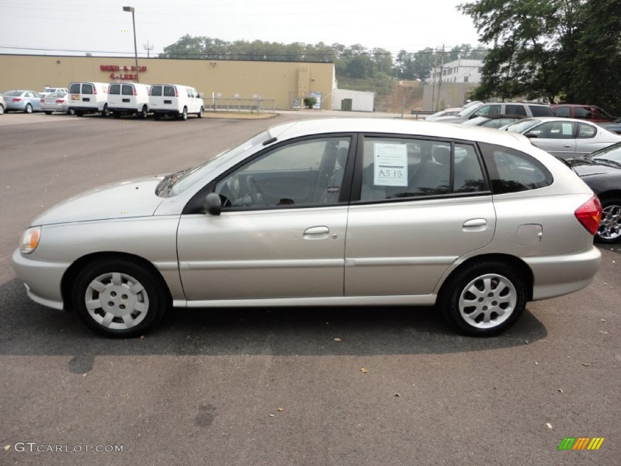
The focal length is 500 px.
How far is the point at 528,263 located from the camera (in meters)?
3.89

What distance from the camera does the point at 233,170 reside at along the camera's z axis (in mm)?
3793

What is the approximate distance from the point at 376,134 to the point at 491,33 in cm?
3242

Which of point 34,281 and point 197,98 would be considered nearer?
point 34,281

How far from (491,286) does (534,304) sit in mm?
1115

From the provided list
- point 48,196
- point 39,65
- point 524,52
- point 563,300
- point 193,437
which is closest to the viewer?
point 193,437

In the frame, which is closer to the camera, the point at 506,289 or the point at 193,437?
the point at 193,437

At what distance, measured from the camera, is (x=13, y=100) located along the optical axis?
31.1 meters

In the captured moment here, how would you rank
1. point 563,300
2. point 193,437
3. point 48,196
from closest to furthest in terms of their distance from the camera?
point 193,437 → point 563,300 → point 48,196

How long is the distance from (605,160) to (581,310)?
381cm

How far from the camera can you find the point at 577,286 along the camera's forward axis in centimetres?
405

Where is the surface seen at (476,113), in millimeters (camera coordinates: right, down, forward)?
(6412, -4590, 19344)

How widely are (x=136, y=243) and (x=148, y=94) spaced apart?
30238mm

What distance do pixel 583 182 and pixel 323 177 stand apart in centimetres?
217

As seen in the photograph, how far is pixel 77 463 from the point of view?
262 centimetres

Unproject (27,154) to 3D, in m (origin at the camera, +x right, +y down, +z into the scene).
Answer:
(-7.70, -2.14, 13.66)

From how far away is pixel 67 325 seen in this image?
4.11 m

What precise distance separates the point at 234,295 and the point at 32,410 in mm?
1485

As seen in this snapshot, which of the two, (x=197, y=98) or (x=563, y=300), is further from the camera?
(x=197, y=98)

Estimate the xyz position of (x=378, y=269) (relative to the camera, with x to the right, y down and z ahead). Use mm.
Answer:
(513, 278, 3807)

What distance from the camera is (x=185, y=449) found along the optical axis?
2.74 m

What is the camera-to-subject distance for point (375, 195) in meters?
3.84

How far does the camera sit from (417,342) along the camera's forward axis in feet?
13.0
